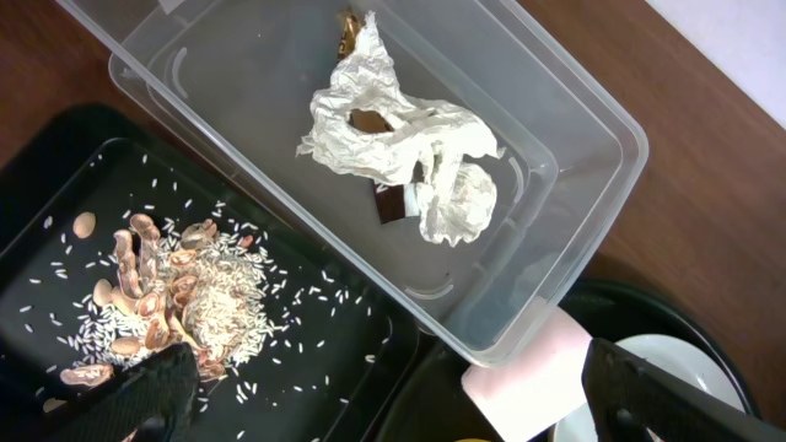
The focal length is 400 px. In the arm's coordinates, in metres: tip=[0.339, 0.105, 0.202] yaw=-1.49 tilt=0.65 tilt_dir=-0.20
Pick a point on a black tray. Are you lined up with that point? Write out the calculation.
Black tray: at (77, 173)
Going straight down, the gripper lands at: (333, 311)
Error right in the picture ≈ -0.178 m
Error up in the picture ≈ 0.093 m
Picture right, in the arm's axes = (cos(yaw), sin(yaw)) = (cos(-1.49), sin(-1.49)) = (0.081, -0.997)
Picture up, in the arm's axes = (-sin(yaw), cos(yaw)) = (0.997, 0.081)
Move = error right × picture right + error up × picture up = -0.178 × (0.081, -0.997) + 0.093 × (0.997, 0.081) = (0.078, 0.185) m
New position = tip + move = (0.339, 0.105) + (0.078, 0.185) = (0.417, 0.290) m
Length of the move = √(0.078² + 0.185²) = 0.201 m
Lined up (within 0.02 m)? 0.201 ≥ 0.02, so no
